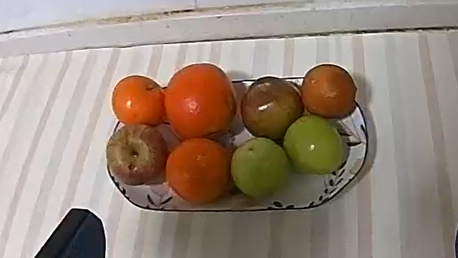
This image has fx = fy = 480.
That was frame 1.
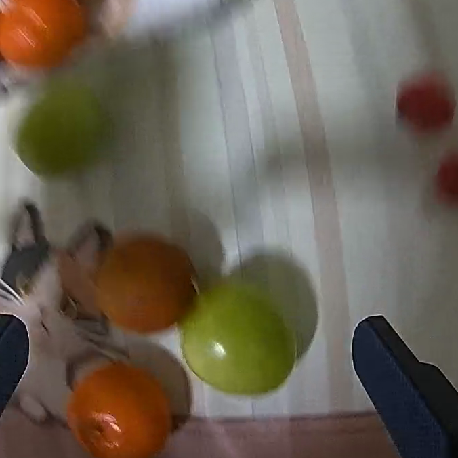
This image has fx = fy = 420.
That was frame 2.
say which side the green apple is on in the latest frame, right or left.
left
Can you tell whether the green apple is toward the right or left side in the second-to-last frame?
right
